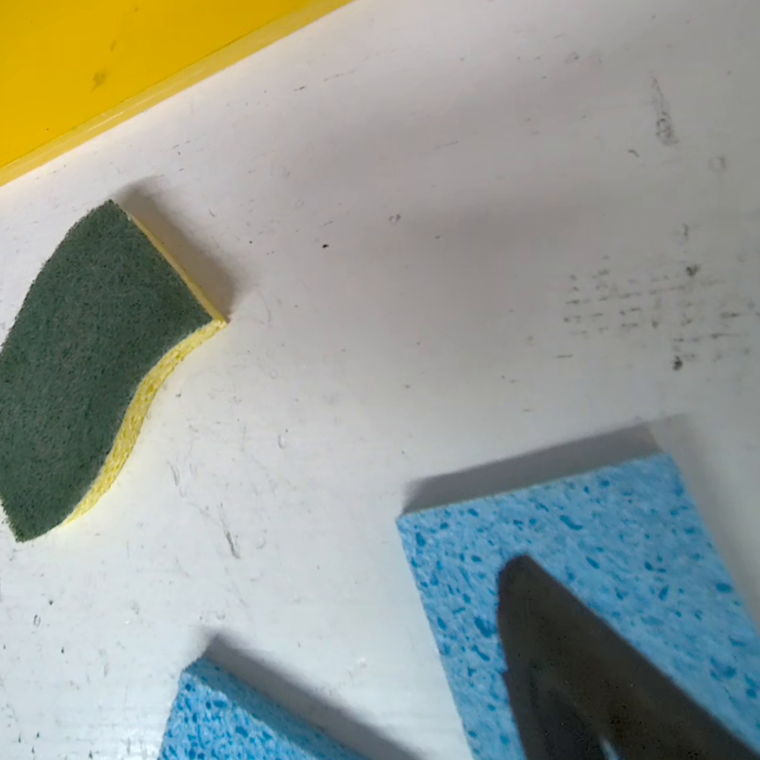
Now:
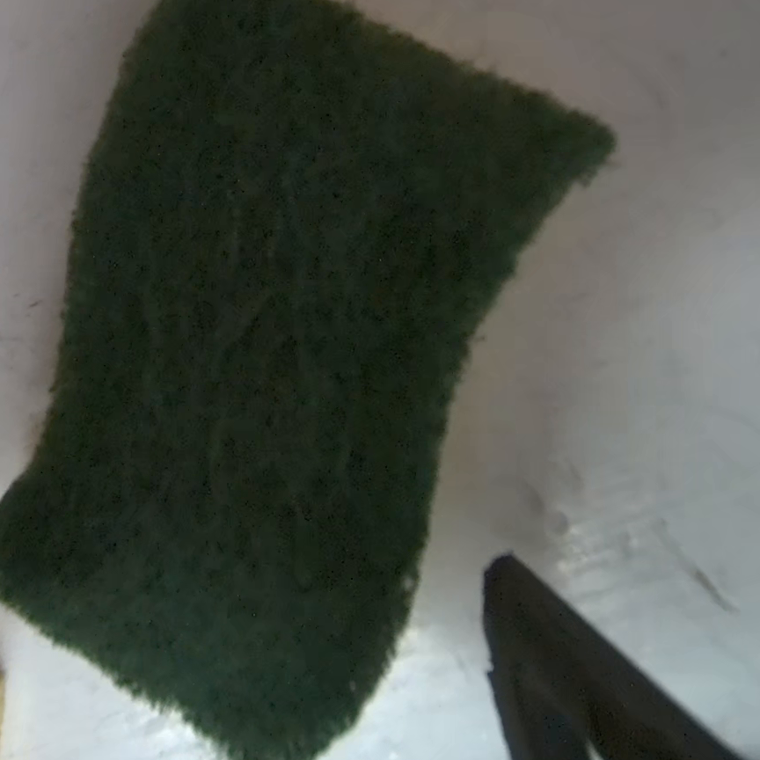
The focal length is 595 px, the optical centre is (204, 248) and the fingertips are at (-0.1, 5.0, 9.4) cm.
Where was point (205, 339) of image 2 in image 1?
[57, 344]
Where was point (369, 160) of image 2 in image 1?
[130, 298]
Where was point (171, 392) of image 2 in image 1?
[39, 362]
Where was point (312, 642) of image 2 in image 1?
[54, 482]
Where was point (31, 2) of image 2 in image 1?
[64, 191]
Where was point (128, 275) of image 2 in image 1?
[40, 312]
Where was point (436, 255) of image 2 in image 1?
[136, 341]
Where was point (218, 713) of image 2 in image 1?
[14, 505]
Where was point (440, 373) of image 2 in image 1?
[126, 383]
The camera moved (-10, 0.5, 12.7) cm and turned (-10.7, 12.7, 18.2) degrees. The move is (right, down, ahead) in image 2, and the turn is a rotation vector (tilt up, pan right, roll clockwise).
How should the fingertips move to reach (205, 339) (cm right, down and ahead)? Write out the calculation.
In image 1: (57, 344)
Lens distortion: small
Corrected for the turn = (57, 344) rotated by (10.7, -12.7, -18.2) degrees = (-64, 302)
Disparity in x = -64 - 205 = -269 px
Pixels from centre = -64 - 204 = -268 px
Depth = (focal length · move right - pixels from centre · move ahead) / disparity = (595 · (-10) - (-268) · 12.7) / (-269) = (-5950 - (-3403.6)) / (-269) = -2546.4 / (-269) = 9.5 cm
Right of the camera ≈ 0.0 cm
Down from the camera ≈ 1.3 cm
From the fingertips = (right, down, depth) - fingertips = (0.0, 1.3, 9.5) - (-0.1, 5.0, 9.4) = (0.1, -3.7, 0.1) cm
Between the fingers? no
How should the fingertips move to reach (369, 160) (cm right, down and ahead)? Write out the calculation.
In image 1: (130, 298)
Lens distortion: small
Corrected for the turn = (130, 298) rotated by (10.7, -12.7, -18.2) degrees = (-5, 231)
Disparity in x = -5 - 369 = -374 px
Pixels from centre = -5 - 204 = -209 px
Depth = (focal length · move right - pixels from centre · move ahead) / disparity = (595 · (-10) - (-209) · 12.7) / (-374) = (-5950 - (-2654.3)) / (-374) = -3295.7 / (-374) = 8.8 cm
Right of the camera = (x - centre x) · depth / focal length = (369 - 204) · 8.8 / 595 = 2.4 cm
Down from the camera = (y - centre y) · depth / focal length = (160 - 248) · 8.8 / 595 = -1.3 cm
From the fingertips = (right, down, depth) - fingertips = (2.4, -1.3, 8.8) - (-0.1, 5.0, 9.4) = (2.5, -6.3, -0.6) cm
Between the fingers? no
